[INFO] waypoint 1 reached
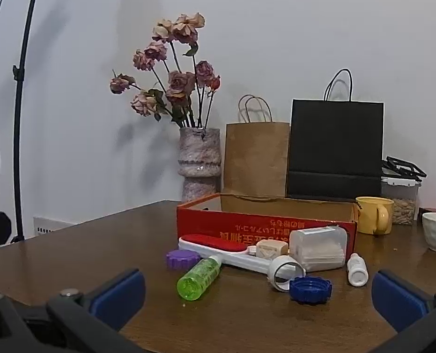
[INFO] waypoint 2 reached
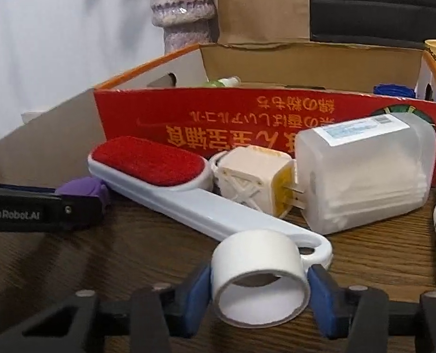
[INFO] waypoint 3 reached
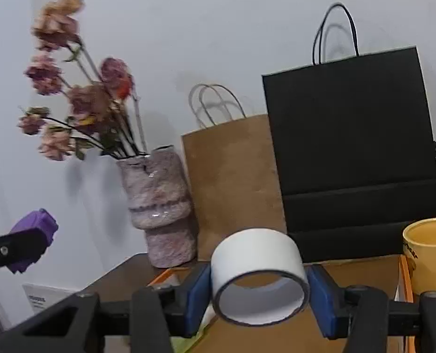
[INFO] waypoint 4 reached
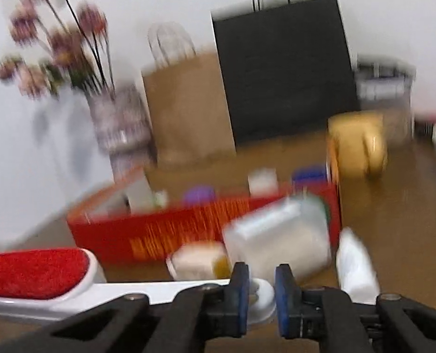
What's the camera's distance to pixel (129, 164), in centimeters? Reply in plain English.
Somewhere near 80.8 cm.
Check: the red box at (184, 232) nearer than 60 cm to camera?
Yes
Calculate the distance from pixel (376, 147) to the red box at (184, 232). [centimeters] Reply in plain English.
About 30.2 cm.
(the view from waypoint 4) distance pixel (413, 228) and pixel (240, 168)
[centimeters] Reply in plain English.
It's about 30.7 cm.
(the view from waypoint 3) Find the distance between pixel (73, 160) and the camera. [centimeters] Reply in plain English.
93.8 cm from the camera.
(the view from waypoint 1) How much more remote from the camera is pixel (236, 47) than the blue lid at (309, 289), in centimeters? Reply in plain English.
Around 69.0 cm deeper.
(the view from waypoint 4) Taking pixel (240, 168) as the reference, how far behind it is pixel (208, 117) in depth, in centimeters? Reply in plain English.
About 17.7 cm.
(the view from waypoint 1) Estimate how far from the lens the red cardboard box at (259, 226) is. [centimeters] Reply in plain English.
The camera is 59.4 cm from the red cardboard box at (259, 226).
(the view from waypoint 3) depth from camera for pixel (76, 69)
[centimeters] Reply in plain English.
Estimated at 84.1 cm.
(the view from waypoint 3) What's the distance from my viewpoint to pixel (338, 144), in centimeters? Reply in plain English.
Close to 51.0 cm.
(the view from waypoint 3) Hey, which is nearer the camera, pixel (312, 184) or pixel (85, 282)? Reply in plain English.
It looks like pixel (312, 184) is nearer.
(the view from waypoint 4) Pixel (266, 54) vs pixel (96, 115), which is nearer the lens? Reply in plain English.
Pixel (266, 54) is closer.
